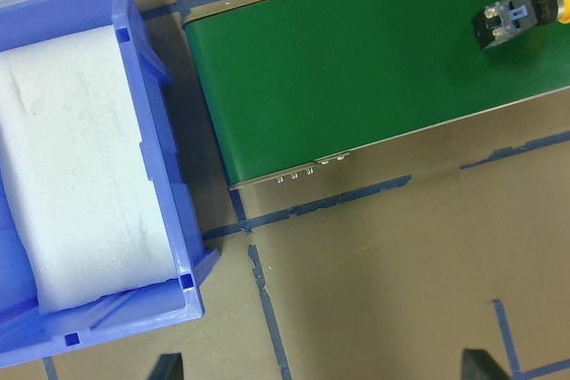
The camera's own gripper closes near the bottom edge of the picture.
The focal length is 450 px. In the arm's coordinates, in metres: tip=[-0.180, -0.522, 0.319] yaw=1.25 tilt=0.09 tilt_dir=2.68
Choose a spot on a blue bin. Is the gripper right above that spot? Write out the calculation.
Blue bin: pixel (9, 334)
Spot straight below the gripper: (291, 246)
Gap right in the picture ≈ -0.250 m
Gap up in the picture ≈ -0.062 m
Picture right, in the arm's axes = (cos(yaw), sin(yaw)) = (cos(1.25), sin(1.25)) = (0.315, 0.949)
Picture up, in the arm's axes = (-sin(yaw), cos(yaw)) = (-0.949, 0.315)
Move = gap right × picture right + gap up × picture up = -0.250 × (0.315, 0.949) + (-0.062) × (-0.949, 0.315) = (-0.020, -0.257) m
New position = tip + move = (-0.180, -0.522) + (-0.020, -0.257) = (-0.200, -0.779) m
Length of the move = √((-0.020)² + (-0.257)²) = 0.258 m
Lined up (within 0.02 m)? 0.258 ≥ 0.02, so no
